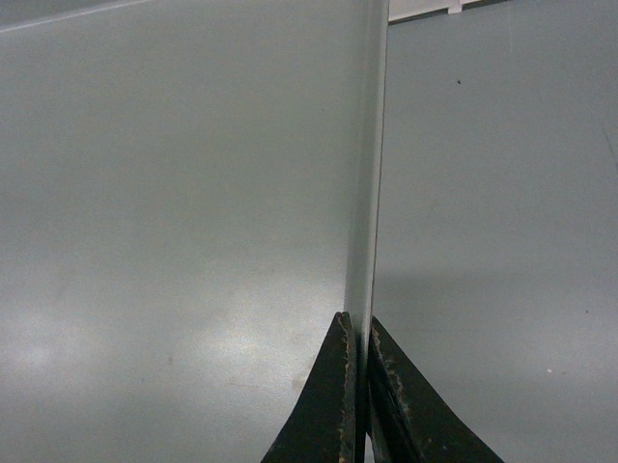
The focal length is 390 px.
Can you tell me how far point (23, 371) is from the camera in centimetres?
13.0

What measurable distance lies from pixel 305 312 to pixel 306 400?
0.146 ft

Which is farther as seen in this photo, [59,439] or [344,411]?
[59,439]

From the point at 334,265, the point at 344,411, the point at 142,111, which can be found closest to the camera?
the point at 344,411

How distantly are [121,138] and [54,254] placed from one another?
53 millimetres

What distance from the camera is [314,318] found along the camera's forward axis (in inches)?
4.32

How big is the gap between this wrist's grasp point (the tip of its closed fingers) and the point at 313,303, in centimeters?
1.5

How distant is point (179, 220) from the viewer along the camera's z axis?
0.445ft

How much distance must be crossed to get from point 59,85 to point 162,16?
6.1 cm

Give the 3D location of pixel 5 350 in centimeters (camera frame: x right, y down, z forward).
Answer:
(-10.9, 4.0, 13.4)

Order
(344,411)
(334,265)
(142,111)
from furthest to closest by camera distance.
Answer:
(142,111)
(334,265)
(344,411)

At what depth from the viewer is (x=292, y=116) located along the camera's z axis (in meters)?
0.141

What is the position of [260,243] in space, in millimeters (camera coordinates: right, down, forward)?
(-18, 2, 125)

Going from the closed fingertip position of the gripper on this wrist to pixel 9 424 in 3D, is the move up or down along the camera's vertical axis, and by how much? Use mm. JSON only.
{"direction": "down", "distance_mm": 40}

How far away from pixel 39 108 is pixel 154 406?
0.157 m

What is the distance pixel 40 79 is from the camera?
193 mm

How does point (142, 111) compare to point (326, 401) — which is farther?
point (142, 111)

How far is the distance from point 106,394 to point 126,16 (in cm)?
17.6

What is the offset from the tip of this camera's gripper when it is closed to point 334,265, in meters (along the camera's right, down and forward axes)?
(-0.004, -0.014, 0.014)

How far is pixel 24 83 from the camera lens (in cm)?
19.6

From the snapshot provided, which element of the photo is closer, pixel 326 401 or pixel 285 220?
pixel 326 401

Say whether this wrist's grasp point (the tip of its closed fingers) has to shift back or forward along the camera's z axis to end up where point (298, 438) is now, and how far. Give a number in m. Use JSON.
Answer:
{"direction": "back", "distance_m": 0.041}

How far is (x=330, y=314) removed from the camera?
0.358ft

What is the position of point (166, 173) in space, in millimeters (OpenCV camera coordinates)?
(-57, -24, 145)

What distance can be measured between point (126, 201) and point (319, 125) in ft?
0.255

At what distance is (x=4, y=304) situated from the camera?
0.142 m

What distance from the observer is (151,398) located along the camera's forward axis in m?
0.115
